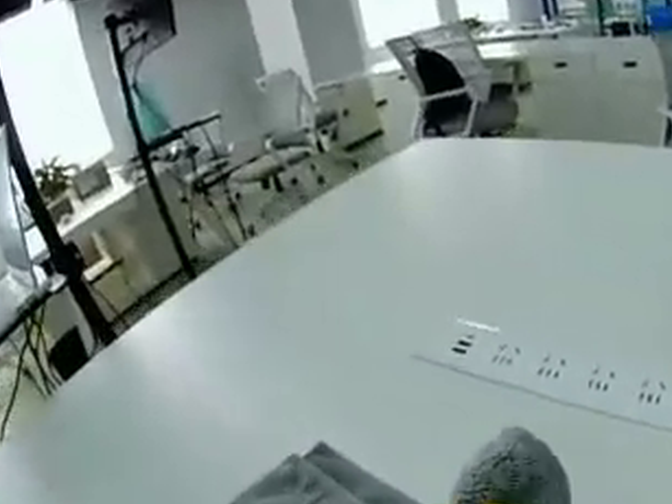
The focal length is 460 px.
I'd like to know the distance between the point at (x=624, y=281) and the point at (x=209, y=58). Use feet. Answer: 15.8
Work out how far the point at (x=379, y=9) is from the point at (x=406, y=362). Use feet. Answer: 18.1
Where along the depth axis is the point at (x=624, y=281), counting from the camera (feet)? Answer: 1.3
